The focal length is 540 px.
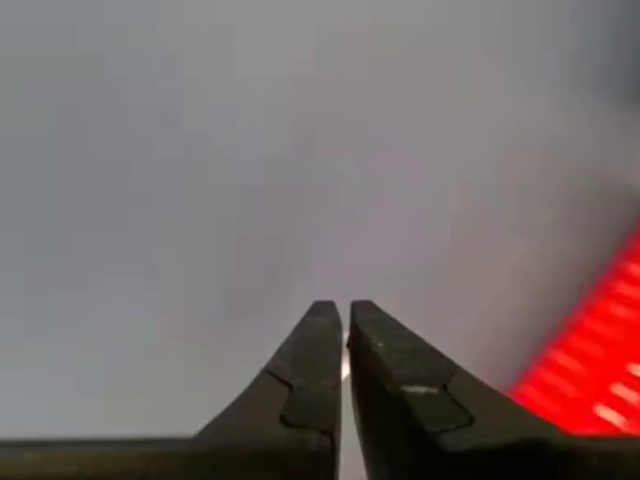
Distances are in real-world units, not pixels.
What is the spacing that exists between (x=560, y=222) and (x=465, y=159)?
4.2cm

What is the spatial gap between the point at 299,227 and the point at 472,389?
0.081 meters

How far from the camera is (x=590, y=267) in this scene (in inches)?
7.13

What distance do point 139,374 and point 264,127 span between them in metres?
0.071

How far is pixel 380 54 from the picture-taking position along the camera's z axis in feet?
0.460

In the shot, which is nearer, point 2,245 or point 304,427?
point 304,427

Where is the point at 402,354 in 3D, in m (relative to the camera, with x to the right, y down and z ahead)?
(0.012, 0.017, 0.081)

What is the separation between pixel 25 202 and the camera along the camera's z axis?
0.120m

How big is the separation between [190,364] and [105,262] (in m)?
0.036

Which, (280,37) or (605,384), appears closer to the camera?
(280,37)

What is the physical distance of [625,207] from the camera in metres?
0.180

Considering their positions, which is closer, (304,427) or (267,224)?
(304,427)

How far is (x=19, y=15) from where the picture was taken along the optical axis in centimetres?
11.1

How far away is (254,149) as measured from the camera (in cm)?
13.5

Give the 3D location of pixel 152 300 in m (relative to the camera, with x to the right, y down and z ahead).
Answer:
(-0.043, 0.015, 0.135)

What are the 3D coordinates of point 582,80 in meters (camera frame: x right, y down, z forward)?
(0.077, -0.047, 0.163)

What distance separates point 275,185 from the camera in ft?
0.456

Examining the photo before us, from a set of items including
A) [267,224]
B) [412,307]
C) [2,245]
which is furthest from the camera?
[412,307]

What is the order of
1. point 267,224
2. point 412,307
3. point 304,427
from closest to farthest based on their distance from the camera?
point 304,427 < point 267,224 < point 412,307

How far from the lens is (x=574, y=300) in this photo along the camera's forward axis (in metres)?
0.182

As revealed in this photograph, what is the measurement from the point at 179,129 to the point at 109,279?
1.59 inches

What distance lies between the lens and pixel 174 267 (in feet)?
0.442

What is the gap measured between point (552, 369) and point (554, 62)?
0.092m
